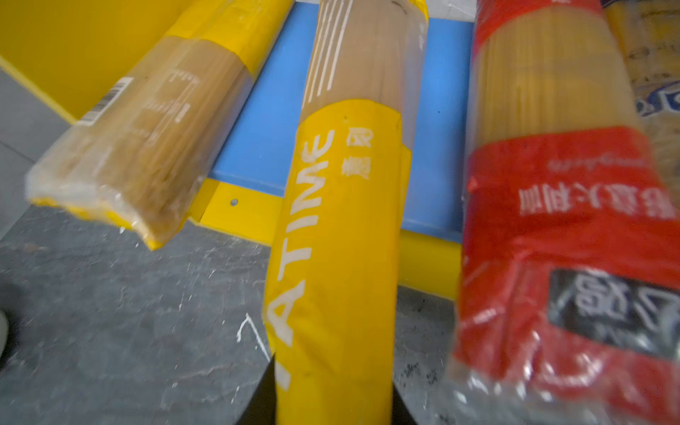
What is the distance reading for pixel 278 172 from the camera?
15.7 centimetres

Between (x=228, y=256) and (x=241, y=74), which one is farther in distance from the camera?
(x=228, y=256)

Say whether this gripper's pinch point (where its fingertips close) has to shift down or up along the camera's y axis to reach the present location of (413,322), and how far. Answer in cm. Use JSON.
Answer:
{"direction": "down", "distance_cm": 5.6}

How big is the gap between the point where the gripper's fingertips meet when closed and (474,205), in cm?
9.4

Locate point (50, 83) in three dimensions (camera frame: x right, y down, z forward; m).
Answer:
(-0.162, -0.072, 0.140)

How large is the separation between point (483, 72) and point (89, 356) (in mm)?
425

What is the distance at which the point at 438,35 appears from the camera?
0.208 m

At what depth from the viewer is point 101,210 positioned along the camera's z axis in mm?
120

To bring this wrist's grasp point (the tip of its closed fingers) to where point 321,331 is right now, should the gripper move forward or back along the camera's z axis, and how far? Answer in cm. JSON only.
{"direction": "back", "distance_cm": 3.6}

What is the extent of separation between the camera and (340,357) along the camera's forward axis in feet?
0.184

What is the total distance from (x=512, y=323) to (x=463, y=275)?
0.023m

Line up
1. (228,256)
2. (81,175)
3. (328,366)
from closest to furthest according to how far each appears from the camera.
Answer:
(328,366) → (81,175) → (228,256)

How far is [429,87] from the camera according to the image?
0.599 ft

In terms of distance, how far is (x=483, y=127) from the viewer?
0.445 feet

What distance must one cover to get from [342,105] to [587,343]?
4.52 inches

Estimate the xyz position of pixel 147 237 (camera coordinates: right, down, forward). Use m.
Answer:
(-0.090, 0.012, 0.121)

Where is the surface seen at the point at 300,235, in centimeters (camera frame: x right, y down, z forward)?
(-0.8, 0.7, 7.4)

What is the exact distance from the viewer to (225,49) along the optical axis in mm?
165

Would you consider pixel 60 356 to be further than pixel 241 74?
Yes

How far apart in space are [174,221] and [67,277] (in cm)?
27.7

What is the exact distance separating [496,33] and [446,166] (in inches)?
3.79

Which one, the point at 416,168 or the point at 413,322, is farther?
the point at 413,322

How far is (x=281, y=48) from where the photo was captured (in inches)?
8.32

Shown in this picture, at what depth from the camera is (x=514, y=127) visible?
12.2cm

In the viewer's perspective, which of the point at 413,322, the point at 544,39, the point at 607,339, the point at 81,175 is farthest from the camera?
the point at 413,322

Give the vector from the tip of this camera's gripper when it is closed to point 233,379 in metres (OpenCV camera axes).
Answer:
(-0.088, 0.101, 0.137)

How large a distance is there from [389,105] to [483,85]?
9.5cm
